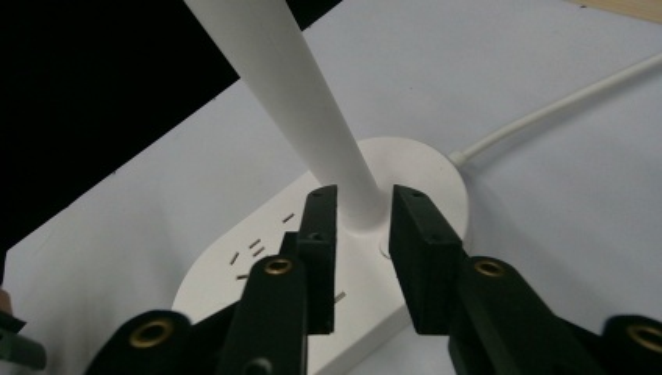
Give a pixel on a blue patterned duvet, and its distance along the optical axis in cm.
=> Not in frame
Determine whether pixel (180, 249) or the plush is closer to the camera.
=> Plush not found
